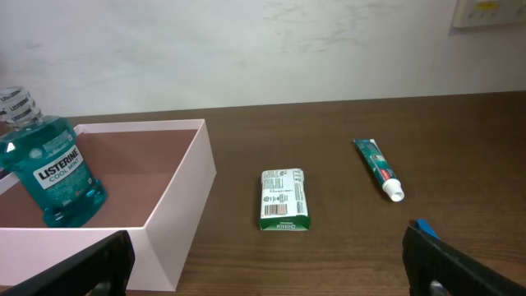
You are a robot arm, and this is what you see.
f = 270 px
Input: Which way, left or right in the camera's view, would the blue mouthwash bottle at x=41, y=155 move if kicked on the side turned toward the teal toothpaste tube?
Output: Left
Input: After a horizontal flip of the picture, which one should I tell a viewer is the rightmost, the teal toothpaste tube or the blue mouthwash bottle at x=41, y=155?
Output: The blue mouthwash bottle
